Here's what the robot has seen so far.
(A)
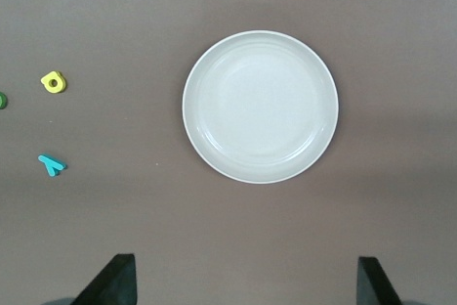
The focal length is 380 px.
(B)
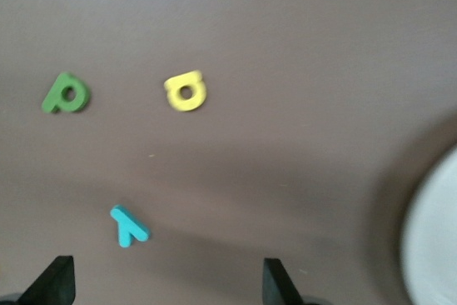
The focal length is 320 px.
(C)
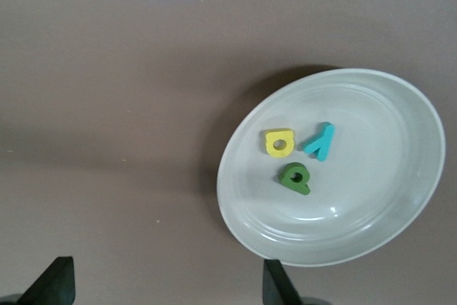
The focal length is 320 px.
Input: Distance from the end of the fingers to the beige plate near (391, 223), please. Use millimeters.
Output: 254
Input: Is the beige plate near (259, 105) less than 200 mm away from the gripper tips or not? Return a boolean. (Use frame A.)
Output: false
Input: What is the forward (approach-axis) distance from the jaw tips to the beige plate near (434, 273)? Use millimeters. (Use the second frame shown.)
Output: 71
